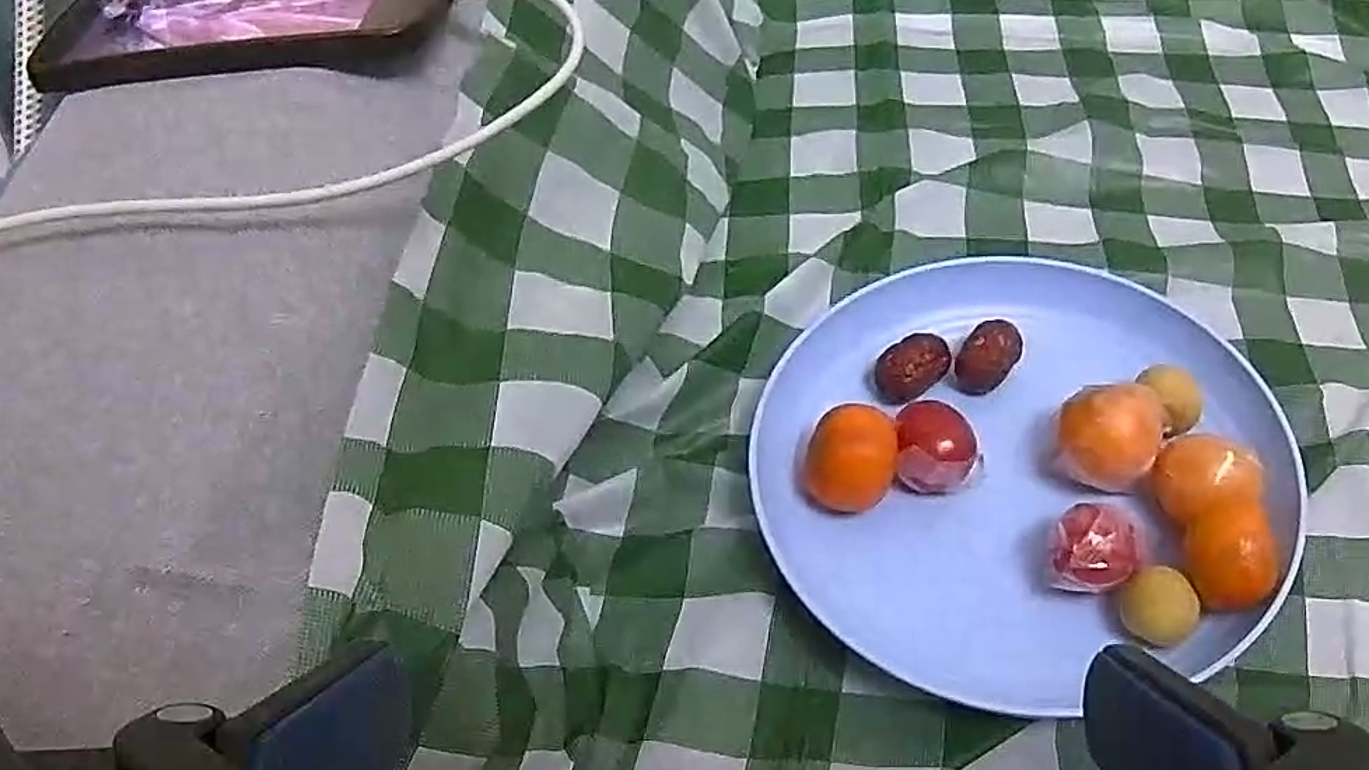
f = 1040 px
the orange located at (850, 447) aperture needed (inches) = 1.2
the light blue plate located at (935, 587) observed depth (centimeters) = 34.1
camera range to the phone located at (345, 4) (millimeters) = 315
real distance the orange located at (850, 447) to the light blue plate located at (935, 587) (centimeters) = 5.5
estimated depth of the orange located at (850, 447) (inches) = 13.6
